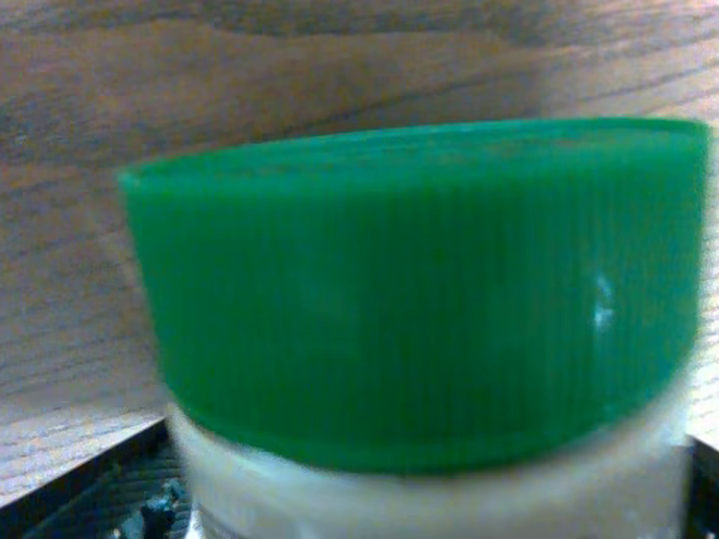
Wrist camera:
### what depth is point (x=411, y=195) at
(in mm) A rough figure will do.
The depth is 82 mm.

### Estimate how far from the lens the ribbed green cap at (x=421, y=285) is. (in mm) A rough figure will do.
I'd estimate 84 mm.

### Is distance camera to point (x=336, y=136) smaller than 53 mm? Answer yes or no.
no

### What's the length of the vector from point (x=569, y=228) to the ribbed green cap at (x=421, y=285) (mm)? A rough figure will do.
The distance is about 31 mm.

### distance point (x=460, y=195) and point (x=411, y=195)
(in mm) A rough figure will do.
9 mm or so.

